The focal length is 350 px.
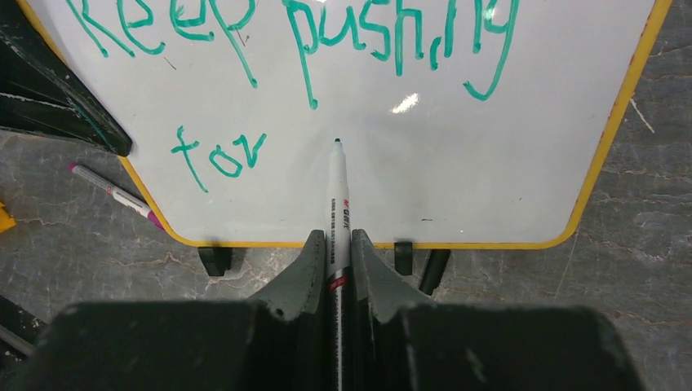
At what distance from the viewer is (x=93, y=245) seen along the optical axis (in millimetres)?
328

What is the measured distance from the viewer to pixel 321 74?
0.609 ft

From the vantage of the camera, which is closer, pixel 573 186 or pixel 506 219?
pixel 573 186

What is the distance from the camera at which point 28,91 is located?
19.9cm

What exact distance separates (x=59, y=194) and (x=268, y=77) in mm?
286

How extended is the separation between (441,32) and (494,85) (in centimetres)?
3.9

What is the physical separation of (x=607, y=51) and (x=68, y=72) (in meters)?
0.280

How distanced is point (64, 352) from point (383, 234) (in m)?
0.231

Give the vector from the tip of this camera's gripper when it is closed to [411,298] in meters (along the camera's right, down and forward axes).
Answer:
(0.016, 0.006, -0.070)

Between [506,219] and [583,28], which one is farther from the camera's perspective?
[506,219]

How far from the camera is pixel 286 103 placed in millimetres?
198

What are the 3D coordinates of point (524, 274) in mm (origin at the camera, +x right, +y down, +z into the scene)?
(138, 59, 269)

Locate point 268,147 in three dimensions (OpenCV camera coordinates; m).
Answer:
(-0.047, -0.031, 0.219)

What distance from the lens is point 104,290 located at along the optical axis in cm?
32.2

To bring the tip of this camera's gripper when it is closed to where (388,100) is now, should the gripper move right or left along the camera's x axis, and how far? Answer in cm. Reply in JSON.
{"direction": "right", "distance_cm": 2.5}

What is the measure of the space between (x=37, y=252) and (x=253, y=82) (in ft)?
1.011

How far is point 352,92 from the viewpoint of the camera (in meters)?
0.190

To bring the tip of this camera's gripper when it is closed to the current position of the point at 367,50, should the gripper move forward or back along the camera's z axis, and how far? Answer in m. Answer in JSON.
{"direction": "forward", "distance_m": 0.025}

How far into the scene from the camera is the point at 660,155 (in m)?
0.262

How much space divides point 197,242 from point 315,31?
195 millimetres

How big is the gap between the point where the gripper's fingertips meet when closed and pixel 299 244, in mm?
131

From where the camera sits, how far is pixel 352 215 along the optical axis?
24.8 cm

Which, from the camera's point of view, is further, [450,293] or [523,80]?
[450,293]

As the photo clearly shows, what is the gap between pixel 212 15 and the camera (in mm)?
172

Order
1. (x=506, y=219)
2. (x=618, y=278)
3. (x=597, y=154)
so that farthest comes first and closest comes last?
(x=618, y=278) > (x=506, y=219) > (x=597, y=154)

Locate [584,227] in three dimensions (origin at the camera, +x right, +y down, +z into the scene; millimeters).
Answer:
(183, 23, 265)

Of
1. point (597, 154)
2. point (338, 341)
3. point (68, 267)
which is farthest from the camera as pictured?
point (68, 267)
